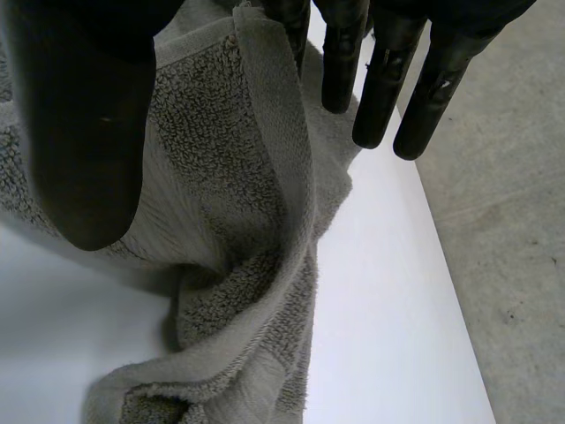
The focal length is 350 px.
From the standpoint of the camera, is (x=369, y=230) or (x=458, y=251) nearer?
(x=369, y=230)

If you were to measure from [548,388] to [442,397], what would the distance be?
22.3 centimetres

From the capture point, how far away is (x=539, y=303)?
1.893 ft

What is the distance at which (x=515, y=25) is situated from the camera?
72.2cm

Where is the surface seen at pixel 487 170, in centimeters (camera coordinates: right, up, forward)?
(41.4, 7.7, 68.6)

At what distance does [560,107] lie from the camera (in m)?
0.630

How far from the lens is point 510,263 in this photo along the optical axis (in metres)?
0.619

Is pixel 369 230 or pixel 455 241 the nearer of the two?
pixel 369 230

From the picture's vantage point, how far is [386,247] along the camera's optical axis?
50.5 centimetres

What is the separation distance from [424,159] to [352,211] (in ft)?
1.306

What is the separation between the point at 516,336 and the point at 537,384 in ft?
0.243

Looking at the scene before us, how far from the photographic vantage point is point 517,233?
2.047ft

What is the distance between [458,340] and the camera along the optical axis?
582 mm

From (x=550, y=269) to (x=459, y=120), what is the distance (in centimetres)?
34.6

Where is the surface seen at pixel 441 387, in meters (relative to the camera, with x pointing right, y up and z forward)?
(0.221, -0.243, 0.470)

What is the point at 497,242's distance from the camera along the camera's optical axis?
642 mm

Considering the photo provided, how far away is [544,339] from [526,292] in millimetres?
76

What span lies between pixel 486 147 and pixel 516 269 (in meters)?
0.246

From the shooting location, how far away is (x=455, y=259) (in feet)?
2.236

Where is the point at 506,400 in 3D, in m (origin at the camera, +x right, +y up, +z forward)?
(0.377, -0.319, 0.573)
